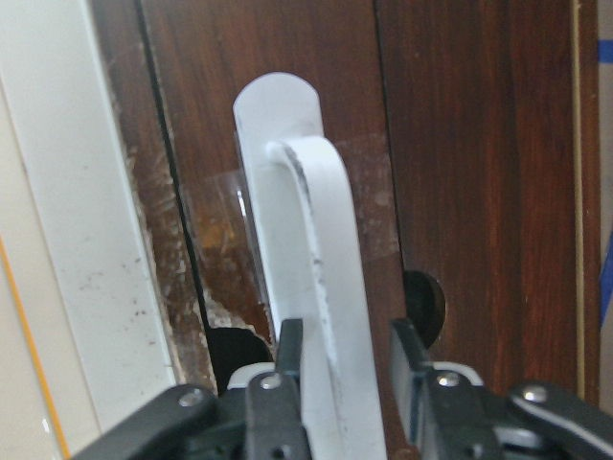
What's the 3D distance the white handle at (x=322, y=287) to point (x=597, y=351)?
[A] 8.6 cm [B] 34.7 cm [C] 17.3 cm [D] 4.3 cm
C
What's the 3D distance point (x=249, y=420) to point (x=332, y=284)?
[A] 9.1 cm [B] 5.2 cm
B
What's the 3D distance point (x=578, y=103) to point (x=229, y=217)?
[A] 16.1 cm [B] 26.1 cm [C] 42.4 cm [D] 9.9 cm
A
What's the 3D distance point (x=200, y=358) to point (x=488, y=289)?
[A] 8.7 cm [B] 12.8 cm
B
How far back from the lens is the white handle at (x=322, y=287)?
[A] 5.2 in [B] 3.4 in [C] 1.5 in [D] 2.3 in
A
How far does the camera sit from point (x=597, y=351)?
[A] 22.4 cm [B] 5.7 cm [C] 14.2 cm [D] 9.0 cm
A
